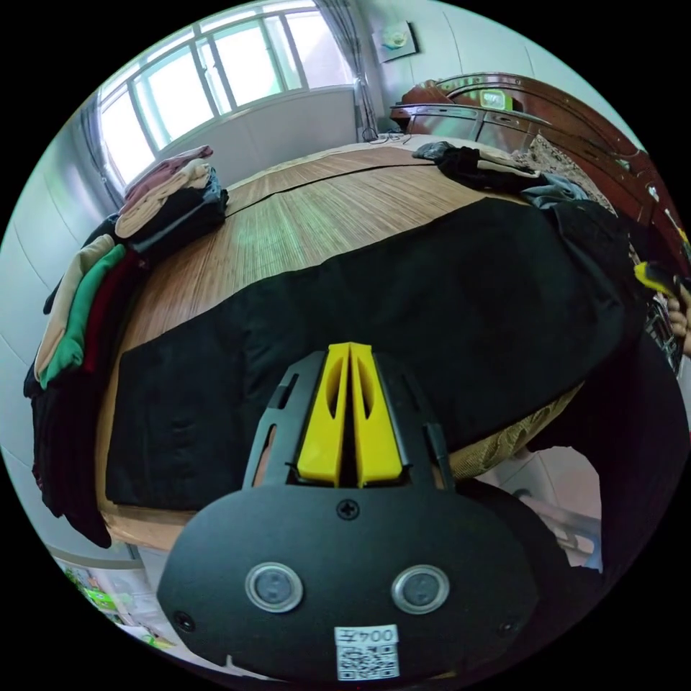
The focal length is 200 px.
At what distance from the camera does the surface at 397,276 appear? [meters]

0.257 m

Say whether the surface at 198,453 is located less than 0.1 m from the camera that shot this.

No

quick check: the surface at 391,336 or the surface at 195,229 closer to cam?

The surface at 391,336

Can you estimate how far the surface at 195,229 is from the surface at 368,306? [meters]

0.746 m

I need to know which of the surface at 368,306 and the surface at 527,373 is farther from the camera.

The surface at 368,306

